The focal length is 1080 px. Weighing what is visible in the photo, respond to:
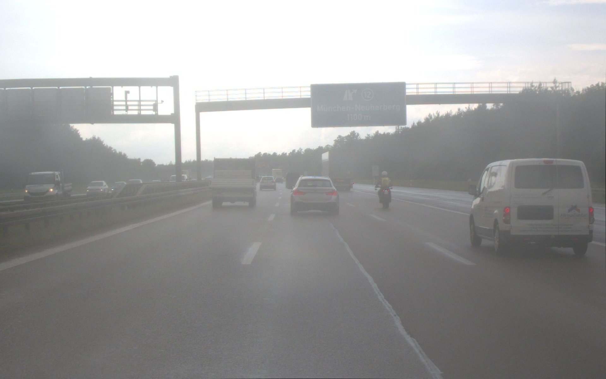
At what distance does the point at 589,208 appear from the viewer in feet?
61.0

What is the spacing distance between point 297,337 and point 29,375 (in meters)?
2.59

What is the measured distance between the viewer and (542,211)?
18.6 meters

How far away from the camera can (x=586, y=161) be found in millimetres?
18655

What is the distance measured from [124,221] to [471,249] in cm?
1679

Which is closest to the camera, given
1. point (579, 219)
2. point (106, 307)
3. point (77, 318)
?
point (77, 318)

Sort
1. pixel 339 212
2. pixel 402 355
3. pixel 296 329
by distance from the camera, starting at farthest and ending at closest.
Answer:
pixel 339 212 > pixel 296 329 > pixel 402 355

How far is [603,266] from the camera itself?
60.7 feet

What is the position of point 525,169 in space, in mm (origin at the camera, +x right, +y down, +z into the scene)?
(3901, -288, 18812)

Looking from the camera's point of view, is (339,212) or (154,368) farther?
(339,212)

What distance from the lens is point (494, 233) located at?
18.6 metres

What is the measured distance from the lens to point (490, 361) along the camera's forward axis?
8758mm

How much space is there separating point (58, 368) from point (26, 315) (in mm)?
3285

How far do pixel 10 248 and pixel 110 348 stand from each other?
40.4 ft

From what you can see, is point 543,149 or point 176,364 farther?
point 543,149

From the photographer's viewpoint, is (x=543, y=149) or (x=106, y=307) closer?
(x=106, y=307)

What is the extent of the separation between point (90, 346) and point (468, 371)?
3.33 m

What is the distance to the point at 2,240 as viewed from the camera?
21974 millimetres

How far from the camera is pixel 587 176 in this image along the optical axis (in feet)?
61.0

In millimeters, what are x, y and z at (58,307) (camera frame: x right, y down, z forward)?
(-2772, 1382, 12387)

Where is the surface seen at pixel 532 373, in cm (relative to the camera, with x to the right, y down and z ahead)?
(177, 143, 829)

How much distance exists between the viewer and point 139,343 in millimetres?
9717

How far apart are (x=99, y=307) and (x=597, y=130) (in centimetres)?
1001
